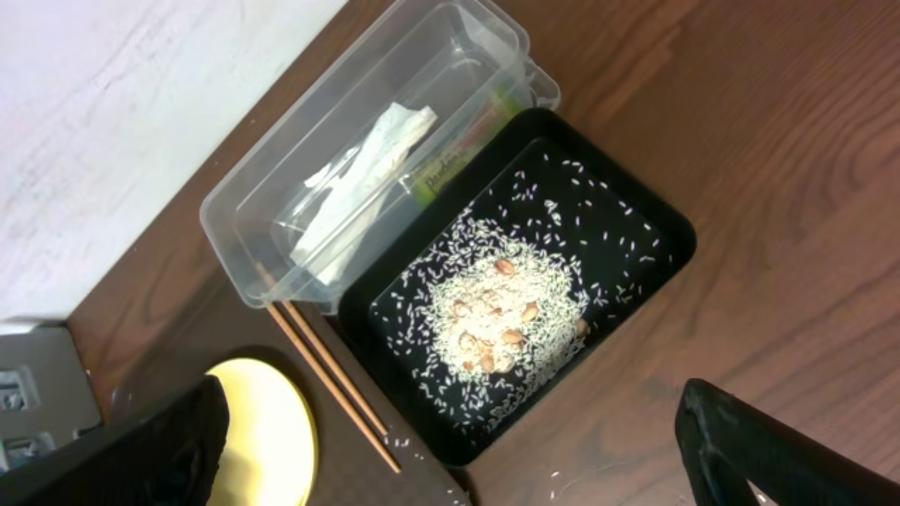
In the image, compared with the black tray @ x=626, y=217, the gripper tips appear lower.
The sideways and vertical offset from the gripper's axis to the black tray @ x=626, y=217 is 15 cm right and 6 cm down.
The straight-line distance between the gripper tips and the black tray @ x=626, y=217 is 34 cm.
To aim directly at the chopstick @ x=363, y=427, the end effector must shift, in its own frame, down.
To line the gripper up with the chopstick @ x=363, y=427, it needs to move 8 cm left.
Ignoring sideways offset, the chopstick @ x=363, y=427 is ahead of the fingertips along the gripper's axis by 25 cm.
